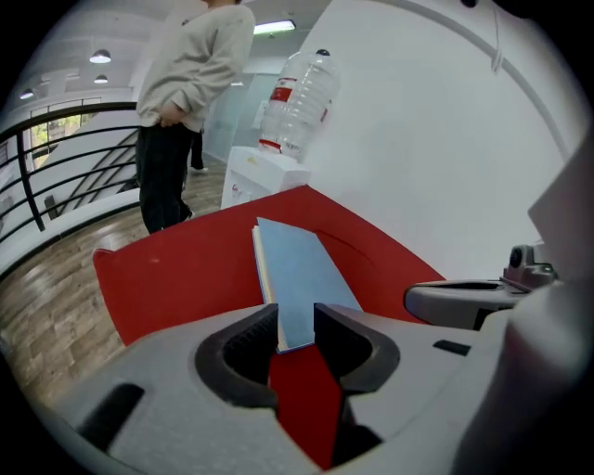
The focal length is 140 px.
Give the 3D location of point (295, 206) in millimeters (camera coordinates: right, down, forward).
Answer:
(-6, -96, 439)

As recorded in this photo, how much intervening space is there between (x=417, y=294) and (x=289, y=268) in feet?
0.50

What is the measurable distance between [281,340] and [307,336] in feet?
0.10

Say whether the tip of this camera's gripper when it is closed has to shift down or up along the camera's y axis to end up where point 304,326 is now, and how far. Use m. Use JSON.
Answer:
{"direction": "down", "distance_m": 0.045}

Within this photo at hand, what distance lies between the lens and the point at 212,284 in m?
0.15

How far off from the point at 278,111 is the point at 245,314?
0.63m

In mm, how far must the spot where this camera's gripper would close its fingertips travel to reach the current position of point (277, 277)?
72

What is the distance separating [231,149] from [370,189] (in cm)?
66.1

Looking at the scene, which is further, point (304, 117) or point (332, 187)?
point (332, 187)

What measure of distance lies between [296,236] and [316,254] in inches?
2.09

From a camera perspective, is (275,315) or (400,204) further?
(400,204)

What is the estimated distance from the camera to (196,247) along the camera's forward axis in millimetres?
182

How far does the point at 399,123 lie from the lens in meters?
0.44

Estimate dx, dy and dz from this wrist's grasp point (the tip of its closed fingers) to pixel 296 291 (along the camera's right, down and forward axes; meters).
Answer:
(-0.009, 0.017, 0.061)

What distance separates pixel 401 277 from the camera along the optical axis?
35.8 cm

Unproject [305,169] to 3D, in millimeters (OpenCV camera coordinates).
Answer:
(41, -327, 641)

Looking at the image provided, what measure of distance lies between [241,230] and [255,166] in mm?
360

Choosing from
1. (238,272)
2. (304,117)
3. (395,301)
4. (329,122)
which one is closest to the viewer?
(238,272)

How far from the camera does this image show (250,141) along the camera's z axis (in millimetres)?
2834

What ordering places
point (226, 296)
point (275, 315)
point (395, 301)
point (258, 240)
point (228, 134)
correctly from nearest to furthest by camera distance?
point (275, 315)
point (226, 296)
point (258, 240)
point (395, 301)
point (228, 134)

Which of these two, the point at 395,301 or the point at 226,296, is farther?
the point at 395,301

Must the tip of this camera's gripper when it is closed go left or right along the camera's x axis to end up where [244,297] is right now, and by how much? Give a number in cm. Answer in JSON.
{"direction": "left", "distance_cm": 7.3}

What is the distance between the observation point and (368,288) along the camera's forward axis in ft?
0.86

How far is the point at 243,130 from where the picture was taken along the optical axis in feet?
9.11

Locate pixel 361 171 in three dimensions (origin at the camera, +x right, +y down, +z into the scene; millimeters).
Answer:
(305, -313, 599)

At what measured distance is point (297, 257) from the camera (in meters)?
0.23

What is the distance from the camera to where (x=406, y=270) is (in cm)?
41.6
